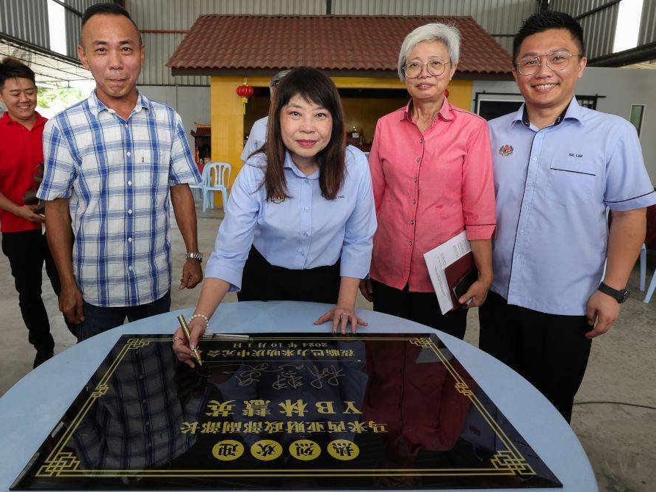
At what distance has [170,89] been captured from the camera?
45.7ft

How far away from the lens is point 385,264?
188 cm

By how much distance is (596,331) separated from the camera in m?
1.53

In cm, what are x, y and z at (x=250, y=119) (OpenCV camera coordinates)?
(-205, -334, 1259)

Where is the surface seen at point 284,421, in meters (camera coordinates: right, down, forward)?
(-0.09, 0.35, 0.96)

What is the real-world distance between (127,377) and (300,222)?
0.67 metres

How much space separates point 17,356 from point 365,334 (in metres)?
2.50

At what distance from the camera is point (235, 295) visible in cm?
409

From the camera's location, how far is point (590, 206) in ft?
4.96

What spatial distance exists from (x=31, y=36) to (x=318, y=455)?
44.4ft

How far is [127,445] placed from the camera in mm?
877

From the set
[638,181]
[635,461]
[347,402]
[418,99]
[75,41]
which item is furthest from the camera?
[75,41]

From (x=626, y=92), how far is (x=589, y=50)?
2.81 m

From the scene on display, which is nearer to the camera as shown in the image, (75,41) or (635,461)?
(635,461)

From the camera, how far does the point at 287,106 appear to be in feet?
4.53

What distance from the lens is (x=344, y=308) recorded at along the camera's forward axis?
1454 millimetres

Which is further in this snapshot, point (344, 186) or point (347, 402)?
point (344, 186)

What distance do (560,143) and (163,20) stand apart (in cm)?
1471

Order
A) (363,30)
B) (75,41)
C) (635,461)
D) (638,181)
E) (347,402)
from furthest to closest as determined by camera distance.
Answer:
(75,41) > (363,30) > (635,461) > (638,181) > (347,402)

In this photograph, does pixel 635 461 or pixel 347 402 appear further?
pixel 635 461

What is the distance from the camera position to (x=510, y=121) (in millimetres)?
1683

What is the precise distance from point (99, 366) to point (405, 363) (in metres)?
0.76

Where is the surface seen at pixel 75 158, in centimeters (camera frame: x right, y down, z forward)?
(-85, -29, 159)
